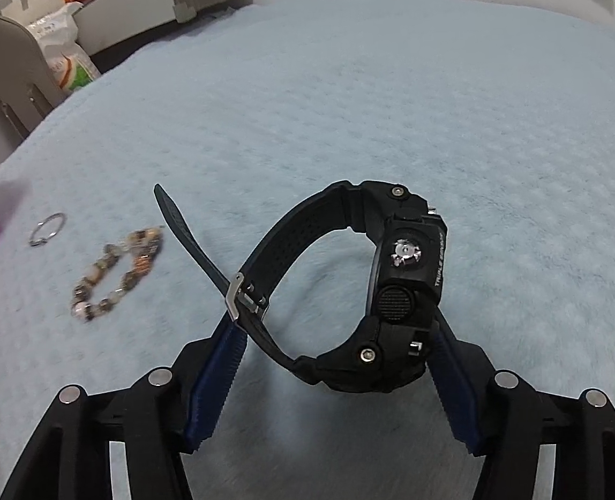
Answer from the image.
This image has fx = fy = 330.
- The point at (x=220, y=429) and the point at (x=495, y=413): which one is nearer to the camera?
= point at (x=495, y=413)
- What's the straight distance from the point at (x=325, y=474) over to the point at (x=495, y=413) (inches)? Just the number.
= 2.6
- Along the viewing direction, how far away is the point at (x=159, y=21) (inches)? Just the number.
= 27.0
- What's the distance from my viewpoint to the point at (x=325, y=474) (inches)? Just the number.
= 3.8
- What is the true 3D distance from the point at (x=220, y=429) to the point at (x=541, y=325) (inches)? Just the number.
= 5.6
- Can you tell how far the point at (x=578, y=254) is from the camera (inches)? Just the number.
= 5.1
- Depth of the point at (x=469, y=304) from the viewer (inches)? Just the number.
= 5.1
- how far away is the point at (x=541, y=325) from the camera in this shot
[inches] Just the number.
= 4.5
